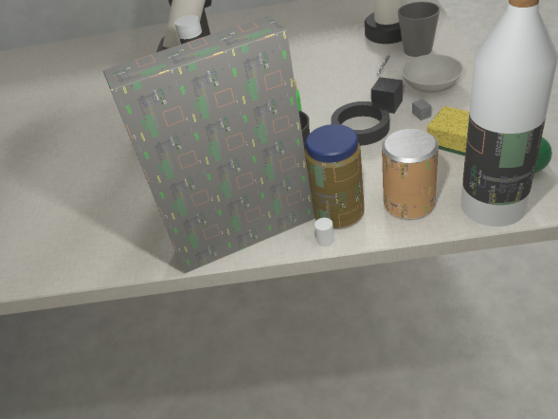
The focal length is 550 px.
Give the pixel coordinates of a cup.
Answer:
(418,29)

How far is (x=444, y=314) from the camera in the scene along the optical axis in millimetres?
1591

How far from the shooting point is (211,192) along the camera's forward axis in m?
0.714

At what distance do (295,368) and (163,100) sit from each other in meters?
1.094

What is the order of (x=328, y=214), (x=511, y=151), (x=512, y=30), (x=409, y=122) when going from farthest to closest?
(x=409, y=122) > (x=328, y=214) > (x=511, y=151) > (x=512, y=30)

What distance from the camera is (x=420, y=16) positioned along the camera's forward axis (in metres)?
1.127

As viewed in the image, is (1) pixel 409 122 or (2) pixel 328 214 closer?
(2) pixel 328 214

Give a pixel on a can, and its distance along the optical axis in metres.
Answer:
[409,173], 0.730 metres

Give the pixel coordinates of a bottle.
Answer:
(508,111)

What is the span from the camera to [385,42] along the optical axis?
1.176 meters

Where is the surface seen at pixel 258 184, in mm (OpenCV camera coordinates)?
(-28, -34, 737)

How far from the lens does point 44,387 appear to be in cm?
161.0

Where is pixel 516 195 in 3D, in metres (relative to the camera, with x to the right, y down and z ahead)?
(0.309, -0.018, 0.721)

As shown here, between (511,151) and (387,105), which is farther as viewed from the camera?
(387,105)

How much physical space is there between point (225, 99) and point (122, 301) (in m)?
1.321

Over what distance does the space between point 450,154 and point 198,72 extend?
45.8 centimetres

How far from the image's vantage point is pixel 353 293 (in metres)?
1.693

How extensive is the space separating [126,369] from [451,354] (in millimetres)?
921

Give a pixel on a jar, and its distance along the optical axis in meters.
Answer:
[335,174], 0.726 meters

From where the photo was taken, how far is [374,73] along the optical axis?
3.610 feet

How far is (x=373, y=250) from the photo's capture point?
760 mm
